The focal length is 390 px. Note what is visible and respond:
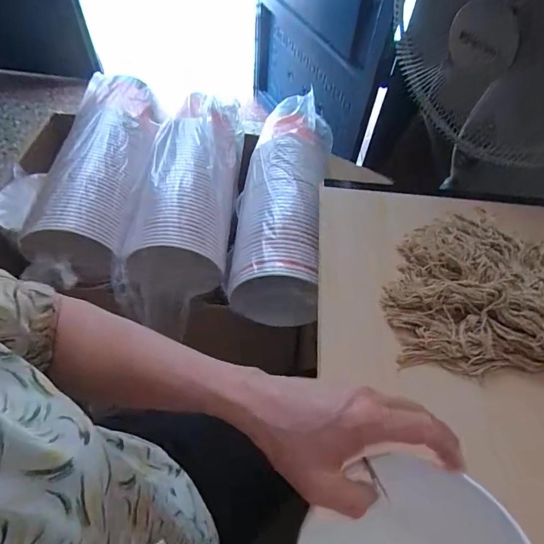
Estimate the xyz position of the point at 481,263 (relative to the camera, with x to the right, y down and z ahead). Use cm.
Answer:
(29.2, -1.2, 54.8)

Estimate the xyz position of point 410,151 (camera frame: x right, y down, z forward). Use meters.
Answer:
(0.512, -0.448, 1.441)

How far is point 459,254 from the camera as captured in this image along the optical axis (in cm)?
55.9

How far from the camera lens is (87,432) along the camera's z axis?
0.251 metres

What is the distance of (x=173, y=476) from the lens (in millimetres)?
468

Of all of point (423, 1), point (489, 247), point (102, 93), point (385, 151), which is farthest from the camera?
point (385, 151)

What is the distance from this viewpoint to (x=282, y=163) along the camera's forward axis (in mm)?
740

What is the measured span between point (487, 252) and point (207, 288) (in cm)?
46.9

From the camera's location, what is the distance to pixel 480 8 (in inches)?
40.16

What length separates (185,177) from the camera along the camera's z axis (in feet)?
2.352

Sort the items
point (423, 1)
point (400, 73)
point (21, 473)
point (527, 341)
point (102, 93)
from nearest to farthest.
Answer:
point (21, 473)
point (527, 341)
point (102, 93)
point (423, 1)
point (400, 73)

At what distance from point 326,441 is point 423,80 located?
1.244 meters

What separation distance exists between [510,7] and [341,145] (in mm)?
613

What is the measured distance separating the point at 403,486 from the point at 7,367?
0.303 metres

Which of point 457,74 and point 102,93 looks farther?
point 457,74

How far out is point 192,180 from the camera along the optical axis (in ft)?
2.346

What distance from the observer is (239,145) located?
0.882 metres

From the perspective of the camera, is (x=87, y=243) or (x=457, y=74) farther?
(x=457, y=74)

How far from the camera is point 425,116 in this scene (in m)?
1.323

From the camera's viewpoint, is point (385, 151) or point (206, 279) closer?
point (206, 279)

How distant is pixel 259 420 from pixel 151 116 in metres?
0.768

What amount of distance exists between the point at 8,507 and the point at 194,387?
0.128 meters

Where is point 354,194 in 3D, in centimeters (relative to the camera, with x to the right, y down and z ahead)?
(13.8, -13.1, 65.7)
